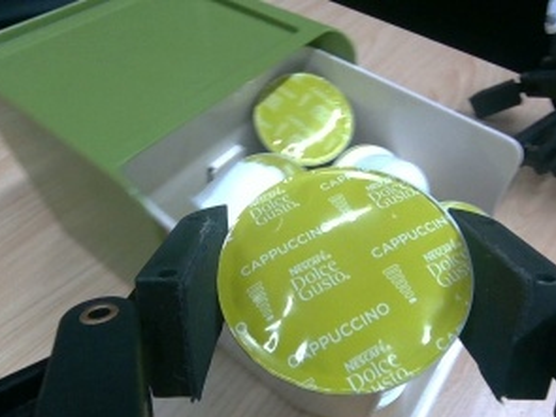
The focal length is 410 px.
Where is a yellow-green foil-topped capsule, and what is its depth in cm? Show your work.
Location: (345, 274)
Edge pixels: (219, 281), (472, 281)
Apparent size = 472 - 219 = 253 px
Physical size ≈ 5.0 cm
Depth = focal length * physical size / apparent size = 410 * 5.0 / 253 = 8.1 cm
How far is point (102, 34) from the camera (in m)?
0.209
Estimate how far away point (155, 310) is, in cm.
7.0
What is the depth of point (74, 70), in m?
0.187
